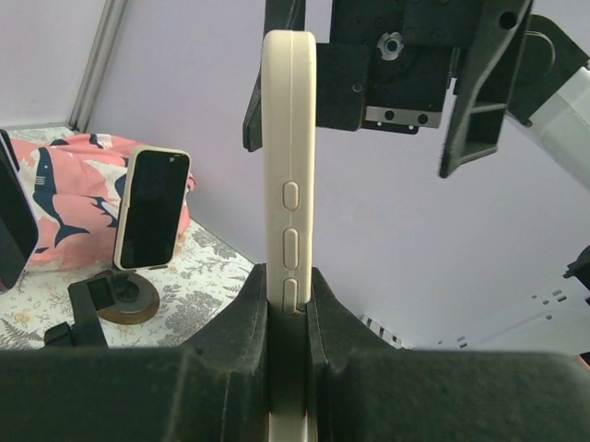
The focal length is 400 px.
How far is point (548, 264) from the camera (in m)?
0.68
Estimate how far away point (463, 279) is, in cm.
72.9
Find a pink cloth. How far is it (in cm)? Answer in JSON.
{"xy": [74, 170], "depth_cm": 55.6}
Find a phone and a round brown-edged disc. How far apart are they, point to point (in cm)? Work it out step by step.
Phone: pixel (158, 172), depth: about 45.2 cm
Round brown-edged disc: pixel (133, 310), depth: about 50.0 cm
Offset in the image plane: about 17.6 cm
Depth offset = 50.0 - 45.2 = 4.8 cm
Straight-line distance = sqrt(offset in the image plane^2 + depth offset^2) = sqrt(17.6^2 + 4.8^2) = 18.2 cm
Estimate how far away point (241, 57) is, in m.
0.72
